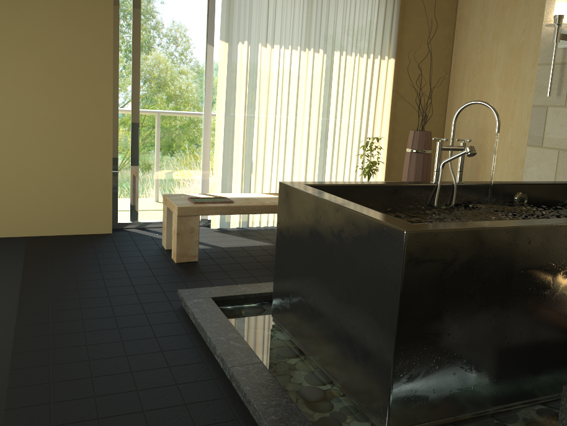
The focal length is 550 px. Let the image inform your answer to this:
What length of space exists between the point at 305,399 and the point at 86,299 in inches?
59.7

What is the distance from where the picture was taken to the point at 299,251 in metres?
2.51

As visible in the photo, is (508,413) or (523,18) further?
(523,18)

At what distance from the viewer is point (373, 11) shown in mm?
5021

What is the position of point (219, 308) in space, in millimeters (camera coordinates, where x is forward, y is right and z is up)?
(2835, -329, -487)

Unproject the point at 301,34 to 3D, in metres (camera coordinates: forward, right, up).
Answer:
(4.80, 0.16, 1.57)

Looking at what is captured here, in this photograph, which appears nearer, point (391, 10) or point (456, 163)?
point (391, 10)

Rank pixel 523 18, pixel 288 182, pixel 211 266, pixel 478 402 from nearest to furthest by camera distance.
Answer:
pixel 478 402 → pixel 288 182 → pixel 211 266 → pixel 523 18

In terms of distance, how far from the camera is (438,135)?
18.5 ft

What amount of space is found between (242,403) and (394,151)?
151 inches

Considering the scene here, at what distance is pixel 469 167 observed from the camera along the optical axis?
17.5 feet

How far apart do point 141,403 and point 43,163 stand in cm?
277

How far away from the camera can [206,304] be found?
2875 mm

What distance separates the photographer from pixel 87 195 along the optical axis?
442 centimetres

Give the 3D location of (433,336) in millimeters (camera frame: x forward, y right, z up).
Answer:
(1898, 516, -425)

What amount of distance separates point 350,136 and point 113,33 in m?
2.28

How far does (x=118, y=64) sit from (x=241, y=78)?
1013mm

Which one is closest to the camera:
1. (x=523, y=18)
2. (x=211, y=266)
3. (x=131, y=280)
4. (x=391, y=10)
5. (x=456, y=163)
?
(x=131, y=280)

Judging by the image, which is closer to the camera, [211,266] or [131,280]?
[131,280]

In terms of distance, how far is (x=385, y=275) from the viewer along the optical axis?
1878mm

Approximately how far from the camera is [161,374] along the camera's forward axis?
2.29 metres

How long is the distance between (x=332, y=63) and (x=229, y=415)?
3.66 metres

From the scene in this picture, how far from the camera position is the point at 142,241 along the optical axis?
436 centimetres
